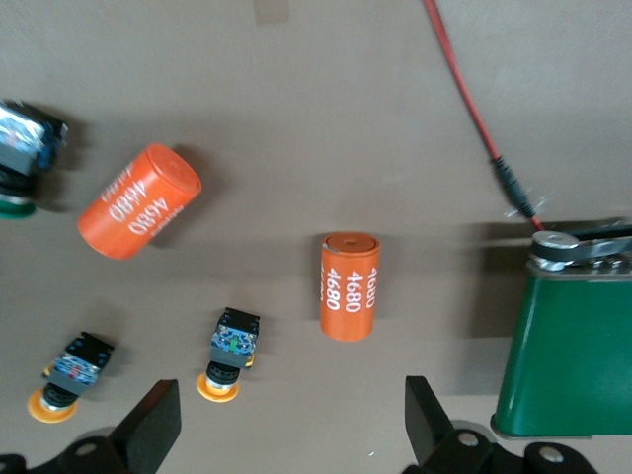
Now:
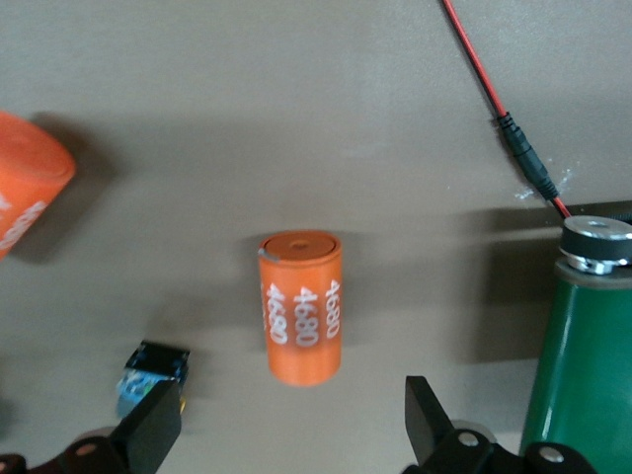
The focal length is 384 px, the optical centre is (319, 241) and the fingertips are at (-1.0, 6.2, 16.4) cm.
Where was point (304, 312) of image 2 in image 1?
[353, 288]
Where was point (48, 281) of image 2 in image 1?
[168, 260]
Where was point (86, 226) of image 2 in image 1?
[199, 222]
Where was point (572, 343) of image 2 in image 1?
[535, 321]
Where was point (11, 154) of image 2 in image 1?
[171, 174]
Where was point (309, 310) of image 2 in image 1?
[356, 287]
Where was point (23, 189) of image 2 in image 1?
[176, 197]
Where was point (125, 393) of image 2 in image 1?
[219, 342]
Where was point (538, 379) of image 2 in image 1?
[511, 355]
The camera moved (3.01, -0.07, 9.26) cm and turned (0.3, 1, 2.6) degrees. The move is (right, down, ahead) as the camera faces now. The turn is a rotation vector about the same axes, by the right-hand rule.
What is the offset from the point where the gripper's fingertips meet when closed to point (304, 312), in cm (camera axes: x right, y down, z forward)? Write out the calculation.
Match in image 1: (353, 288)
Lens distortion: small
With the camera's turn undone = (353, 288) rotated by (-0.3, -1, -2.6) degrees = (348, 289)
Shift in x = 348 - 304 = 44 px
Pixels from centre = 348 - 319 = 29 px
Depth = (focal length · move right - pixels from centre · move ahead) / shift = (384 · 3.01 - 29 · 9.26) / 44 = (1155.84 - 268.54) / 44 = 887.3 / 44 = 20.2 cm
Right of the camera = (x - centre x) · depth / focal length = (304 - 319) · 20.2 / 384 = -0.8 cm
Down from the camera = (y - centre y) · depth / focal length = (312 - 241) · 20.2 / 384 = 3.7 cm
From the fingertips = (right, down, depth) - fingertips = (-0.8, 3.7, 20.2) - (-1.0, 6.2, 16.4) = (0.2, -2.5, 3.8) cm
Would closing now pinch that exact spot? no
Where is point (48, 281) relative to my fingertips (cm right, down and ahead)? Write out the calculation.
Match in image 1: (168, 260)
Lens distortion: small
With the camera's turn undone = (168, 260) rotated by (-0.3, -1, -2.6) degrees = (161, 269)
Shift in x = 161 - 48 = 113 px
Pixels from centre = 161 - 319 = -158 px
Depth = (focal length · move right - pixels from centre · move ahead) / shift = (384 · 3.01 - (-158) · 9.26) / 113 = (1155.84 - (-1463.08)) / 113 = 2618.92 / 113 = 23.2 cm
Right of the camera ≈ -16.5 cm
Down from the camera ≈ 2.5 cm
From the fingertips = (right, down, depth) - fingertips = (-16.5, 2.5, 23.2) - (-1.0, 6.2, 16.4) = (-15.5, -3.7, 6.8) cm
Would closing now pinch that exact spot? no
